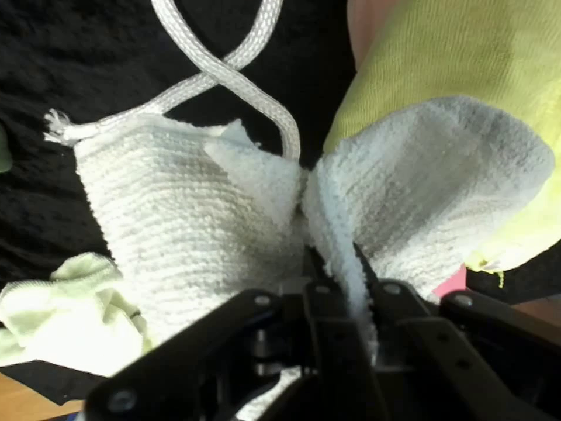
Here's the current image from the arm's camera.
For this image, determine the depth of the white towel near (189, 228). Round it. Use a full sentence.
Measured from the camera, the white towel near (189, 228) is 17cm away.
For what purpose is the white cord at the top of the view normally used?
It is normally used for tying or fastening things.
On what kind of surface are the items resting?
They are resting on a black fabric, with a wood-coloured surface visible at its edges.
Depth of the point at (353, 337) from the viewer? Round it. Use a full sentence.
In camera coordinates, the point at (353, 337) has a depth of 10cm.
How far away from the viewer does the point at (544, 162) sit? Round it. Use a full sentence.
From the lens, the point at (544, 162) is about 17cm away.
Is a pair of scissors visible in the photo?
No, there are no scissors visible.
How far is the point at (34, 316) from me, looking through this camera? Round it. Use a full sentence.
The point at (34, 316) lies at roughly 40cm from the camera.
